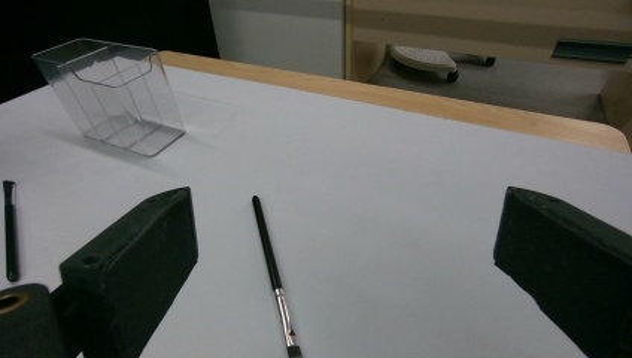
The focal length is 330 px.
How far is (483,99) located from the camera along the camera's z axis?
165.3cm

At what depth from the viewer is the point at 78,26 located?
0.98 metres

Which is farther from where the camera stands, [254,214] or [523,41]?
[523,41]

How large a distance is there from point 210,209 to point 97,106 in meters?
0.17

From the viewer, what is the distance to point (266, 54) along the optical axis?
166.0 centimetres

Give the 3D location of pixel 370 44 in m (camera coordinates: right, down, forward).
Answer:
(0.291, -0.712, 1.712)

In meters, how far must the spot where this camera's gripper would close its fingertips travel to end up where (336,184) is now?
0.20

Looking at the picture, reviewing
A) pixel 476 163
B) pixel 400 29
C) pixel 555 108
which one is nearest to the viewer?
pixel 476 163

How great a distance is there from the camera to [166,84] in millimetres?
350

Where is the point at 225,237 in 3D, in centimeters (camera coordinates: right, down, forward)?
(-7.5, 5.0, 27.2)

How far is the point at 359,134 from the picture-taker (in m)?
0.38

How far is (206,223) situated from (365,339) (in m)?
0.16

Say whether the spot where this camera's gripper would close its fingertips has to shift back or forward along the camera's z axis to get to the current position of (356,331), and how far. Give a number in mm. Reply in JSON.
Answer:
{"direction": "forward", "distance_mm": 96}

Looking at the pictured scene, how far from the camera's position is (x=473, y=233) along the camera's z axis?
263 mm

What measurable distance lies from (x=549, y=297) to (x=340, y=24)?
1521 mm

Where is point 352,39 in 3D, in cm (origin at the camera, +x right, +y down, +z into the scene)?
(17.0, -63.4, 147.6)

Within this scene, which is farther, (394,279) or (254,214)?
(254,214)

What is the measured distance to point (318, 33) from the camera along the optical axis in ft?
4.89

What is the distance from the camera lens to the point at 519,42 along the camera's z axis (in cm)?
120.3

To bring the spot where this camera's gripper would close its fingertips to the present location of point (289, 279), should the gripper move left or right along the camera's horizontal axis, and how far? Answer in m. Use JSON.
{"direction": "left", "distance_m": 0.028}

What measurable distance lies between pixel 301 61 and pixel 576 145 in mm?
1440

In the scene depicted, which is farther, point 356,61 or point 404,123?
point 356,61

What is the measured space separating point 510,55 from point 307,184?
129.3 cm

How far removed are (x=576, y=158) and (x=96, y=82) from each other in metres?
0.48

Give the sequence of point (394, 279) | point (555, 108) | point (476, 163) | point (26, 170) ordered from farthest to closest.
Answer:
point (555, 108) > point (26, 170) > point (476, 163) > point (394, 279)

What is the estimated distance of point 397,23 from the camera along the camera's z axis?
1.34 metres

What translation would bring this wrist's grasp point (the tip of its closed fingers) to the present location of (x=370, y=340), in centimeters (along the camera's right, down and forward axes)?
(2.6, 9.6, 9.1)
